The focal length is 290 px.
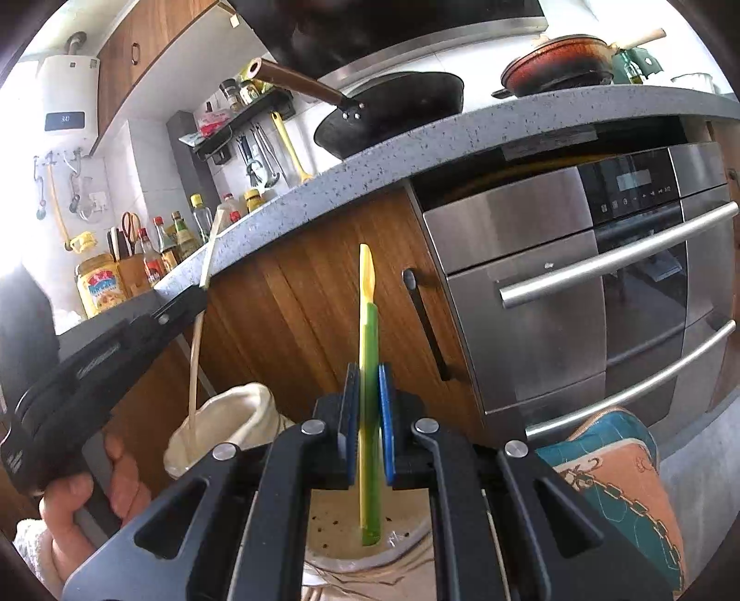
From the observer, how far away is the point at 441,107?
17.32 inches

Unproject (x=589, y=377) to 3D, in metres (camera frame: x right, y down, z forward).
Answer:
(0.326, 0.108, 0.311)

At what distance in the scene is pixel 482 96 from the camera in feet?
2.124

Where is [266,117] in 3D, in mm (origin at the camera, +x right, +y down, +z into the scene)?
(-337, -629, 771)

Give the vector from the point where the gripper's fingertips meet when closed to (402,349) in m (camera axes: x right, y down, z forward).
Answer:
(0.045, 0.022, 0.228)

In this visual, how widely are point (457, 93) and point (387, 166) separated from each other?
371mm

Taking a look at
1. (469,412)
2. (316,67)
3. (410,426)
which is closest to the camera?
(410,426)

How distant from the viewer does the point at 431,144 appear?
0.793 feet

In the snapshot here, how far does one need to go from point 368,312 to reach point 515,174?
29.6 centimetres

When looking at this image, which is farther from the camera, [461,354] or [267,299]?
[267,299]

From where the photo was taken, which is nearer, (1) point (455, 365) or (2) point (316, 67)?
(1) point (455, 365)

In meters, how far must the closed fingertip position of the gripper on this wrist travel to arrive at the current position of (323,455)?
0.060

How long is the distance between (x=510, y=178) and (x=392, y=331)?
0.775ft

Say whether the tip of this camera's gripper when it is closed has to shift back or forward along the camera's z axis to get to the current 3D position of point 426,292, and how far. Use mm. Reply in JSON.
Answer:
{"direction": "forward", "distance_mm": 195}

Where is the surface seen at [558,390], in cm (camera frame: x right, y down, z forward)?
(27.6, 12.5, 32.6)

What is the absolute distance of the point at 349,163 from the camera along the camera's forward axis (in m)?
0.267

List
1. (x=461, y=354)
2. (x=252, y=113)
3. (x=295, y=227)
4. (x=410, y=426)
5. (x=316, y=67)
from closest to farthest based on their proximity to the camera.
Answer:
(x=410, y=426)
(x=295, y=227)
(x=461, y=354)
(x=316, y=67)
(x=252, y=113)

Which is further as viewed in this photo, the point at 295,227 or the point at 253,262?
the point at 253,262

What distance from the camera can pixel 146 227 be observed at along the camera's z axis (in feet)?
2.391

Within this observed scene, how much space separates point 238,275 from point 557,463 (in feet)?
1.414

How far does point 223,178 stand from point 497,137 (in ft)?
3.357

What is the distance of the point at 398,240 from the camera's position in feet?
1.025

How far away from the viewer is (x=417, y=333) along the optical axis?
1.133 feet

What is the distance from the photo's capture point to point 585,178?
0.755 ft

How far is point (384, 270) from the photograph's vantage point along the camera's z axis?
32.8 centimetres

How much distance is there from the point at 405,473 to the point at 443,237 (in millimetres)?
273

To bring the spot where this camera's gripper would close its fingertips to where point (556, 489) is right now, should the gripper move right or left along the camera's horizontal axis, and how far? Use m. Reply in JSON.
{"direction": "right", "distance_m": 0.045}
